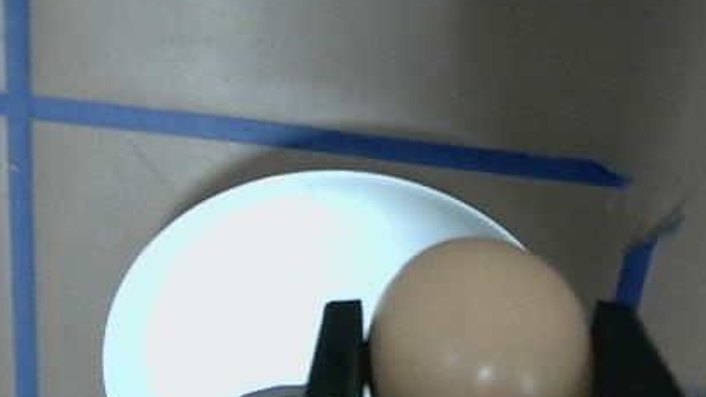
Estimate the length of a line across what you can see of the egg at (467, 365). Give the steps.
Actual size ≈ 3.7 cm
Endpoints: (373, 365), (591, 365)
Size in the image = 591 - 373 = 218 px
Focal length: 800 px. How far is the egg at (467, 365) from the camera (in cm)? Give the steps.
Distance = focal length × actual size / size in the image = 800 × 3.7 / 218 = 13.6 cm
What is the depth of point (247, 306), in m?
0.308
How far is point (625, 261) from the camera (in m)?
0.300
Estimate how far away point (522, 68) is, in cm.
28.1
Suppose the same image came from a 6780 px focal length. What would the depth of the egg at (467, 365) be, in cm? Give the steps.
Distance = focal length × actual size / size in the image = 6780 × 3.7 / 218 = 115.1 cm
